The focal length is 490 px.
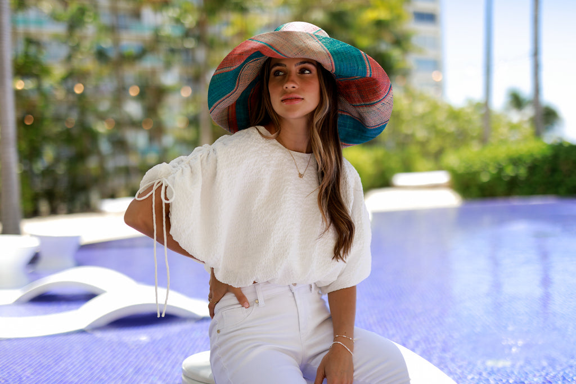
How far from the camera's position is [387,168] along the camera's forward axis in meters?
16.9

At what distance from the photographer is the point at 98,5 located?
58.2ft

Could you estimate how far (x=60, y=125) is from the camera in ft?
40.0

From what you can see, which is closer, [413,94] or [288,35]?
[288,35]

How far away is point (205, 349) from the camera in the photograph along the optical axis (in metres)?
3.00

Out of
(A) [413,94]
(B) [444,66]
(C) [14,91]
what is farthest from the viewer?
(B) [444,66]

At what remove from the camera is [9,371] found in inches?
103

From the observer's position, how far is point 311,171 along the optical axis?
1.60 meters

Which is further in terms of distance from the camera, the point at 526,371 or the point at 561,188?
the point at 561,188

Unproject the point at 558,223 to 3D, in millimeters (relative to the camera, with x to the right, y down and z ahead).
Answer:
(4400, 512, 7902)

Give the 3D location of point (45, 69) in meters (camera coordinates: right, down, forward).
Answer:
(-5.85, -2.94, 11.73)

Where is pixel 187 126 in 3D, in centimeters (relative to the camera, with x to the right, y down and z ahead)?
(-336, -218, 1628)

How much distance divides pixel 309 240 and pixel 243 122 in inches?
20.6

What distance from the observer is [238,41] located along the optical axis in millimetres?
15281

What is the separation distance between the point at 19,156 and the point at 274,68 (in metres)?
11.6

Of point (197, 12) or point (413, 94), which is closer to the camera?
point (197, 12)

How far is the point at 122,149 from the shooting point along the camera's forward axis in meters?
14.0

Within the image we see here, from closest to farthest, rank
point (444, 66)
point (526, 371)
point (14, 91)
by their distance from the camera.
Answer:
point (526, 371)
point (14, 91)
point (444, 66)

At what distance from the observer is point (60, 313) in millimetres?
3525

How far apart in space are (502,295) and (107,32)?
13.4 meters

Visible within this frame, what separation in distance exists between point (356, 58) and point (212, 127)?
1465 centimetres

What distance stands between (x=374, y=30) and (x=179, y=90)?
7026 millimetres

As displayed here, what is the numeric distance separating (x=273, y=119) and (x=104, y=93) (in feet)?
44.4
